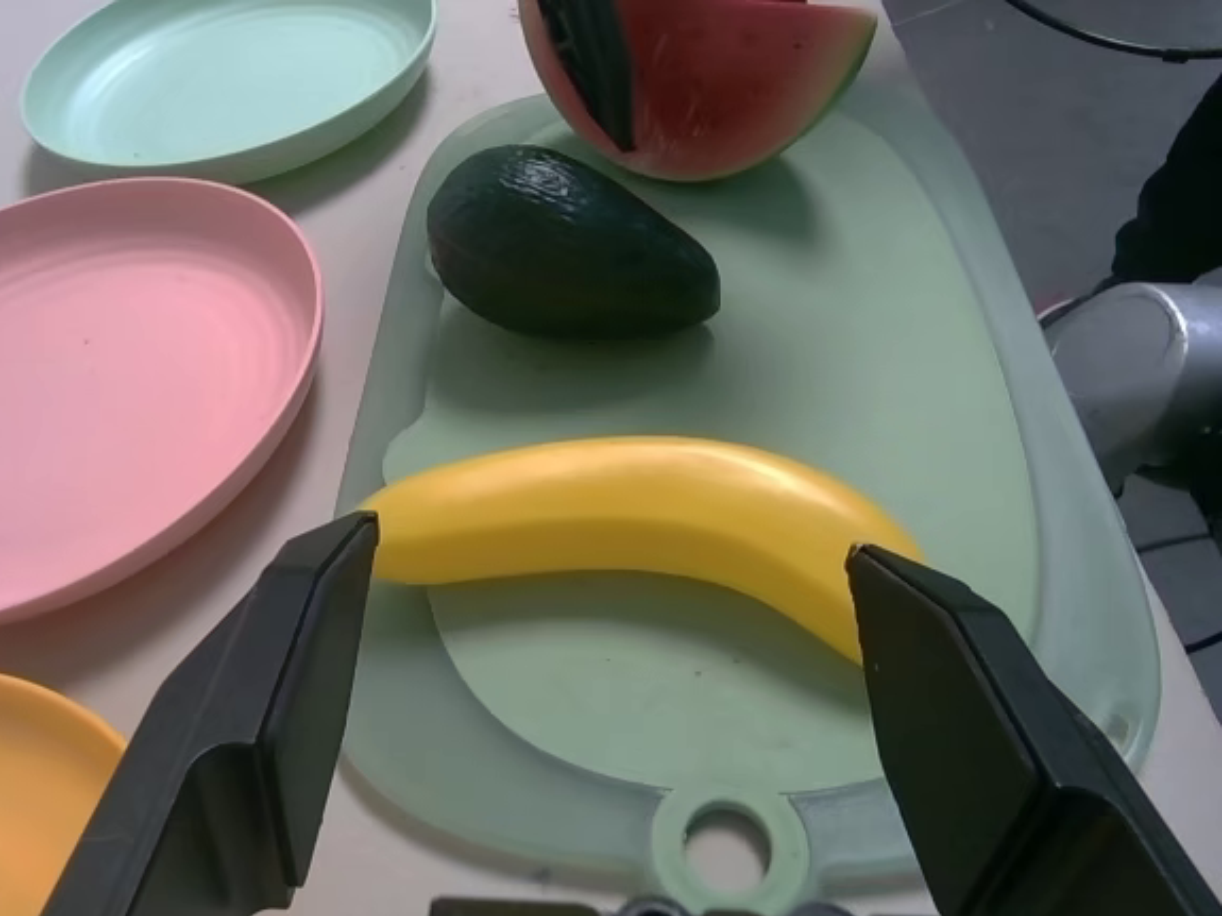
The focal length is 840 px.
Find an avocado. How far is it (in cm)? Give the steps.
Location: (545, 245)
Edges: (440, 188), (689, 327)
Size in pixels = sqrt((689 - 440)**2 + (327 - 188)**2) = 285 px
Real size ~ 8.4 cm
Depth = focal length * real size / size in pixels = 840 * 8.4 / 285 = 24.8 cm
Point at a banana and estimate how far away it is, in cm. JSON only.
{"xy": [742, 519], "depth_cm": 18.8}
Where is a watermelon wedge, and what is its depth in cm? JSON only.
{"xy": [696, 126], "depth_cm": 29.1}
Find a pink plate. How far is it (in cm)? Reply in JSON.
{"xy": [90, 360], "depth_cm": 29.1}
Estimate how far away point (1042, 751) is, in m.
0.079
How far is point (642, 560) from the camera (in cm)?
19.8
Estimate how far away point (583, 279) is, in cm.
24.1
